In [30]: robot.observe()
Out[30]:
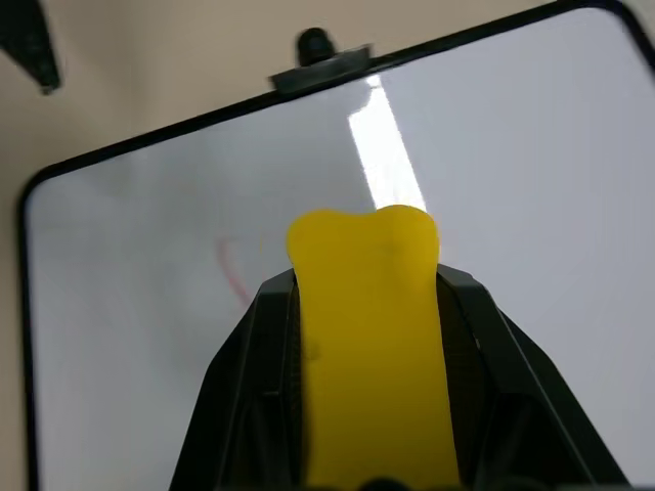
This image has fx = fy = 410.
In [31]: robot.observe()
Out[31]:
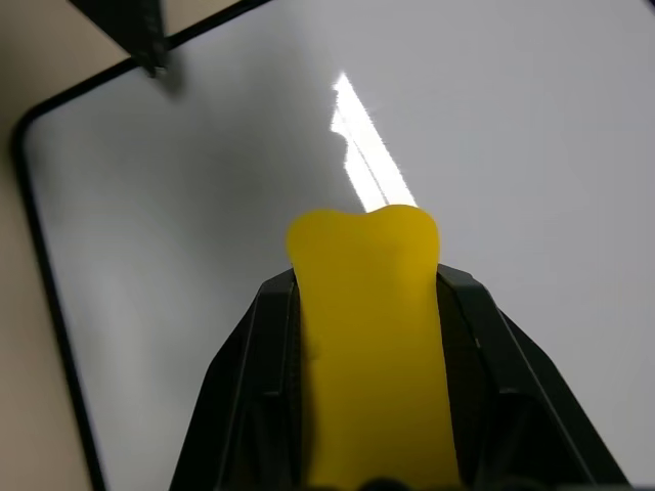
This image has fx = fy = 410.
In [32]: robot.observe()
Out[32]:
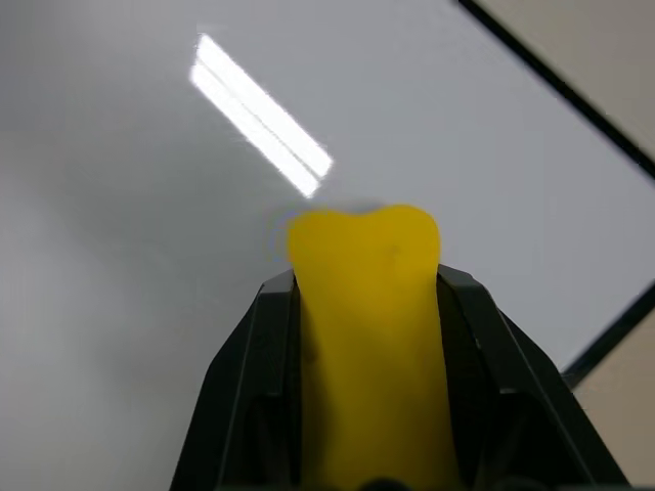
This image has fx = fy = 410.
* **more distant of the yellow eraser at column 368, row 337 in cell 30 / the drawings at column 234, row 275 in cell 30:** The drawings.
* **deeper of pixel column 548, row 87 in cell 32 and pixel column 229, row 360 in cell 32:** Pixel column 548, row 87 in cell 32.
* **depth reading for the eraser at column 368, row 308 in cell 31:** 8.4 cm.
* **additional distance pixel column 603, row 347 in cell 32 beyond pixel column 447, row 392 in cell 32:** 2.8 cm.
